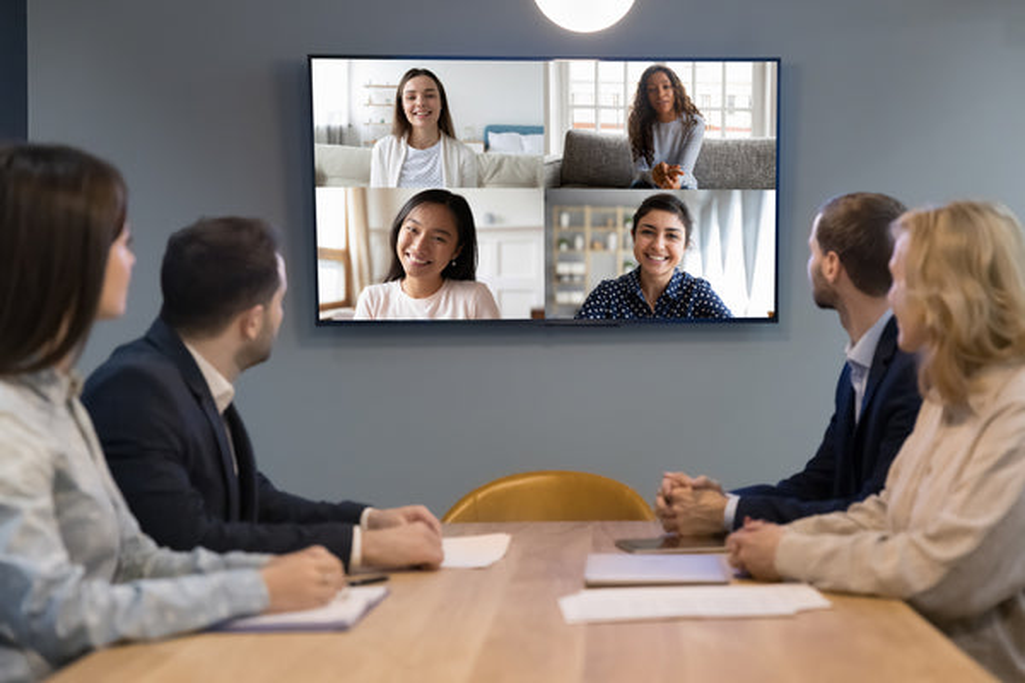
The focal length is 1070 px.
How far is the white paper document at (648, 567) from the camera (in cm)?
200.4
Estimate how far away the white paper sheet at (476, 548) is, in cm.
225.4
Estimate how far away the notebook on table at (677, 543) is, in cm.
233.4
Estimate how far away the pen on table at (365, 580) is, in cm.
198.6
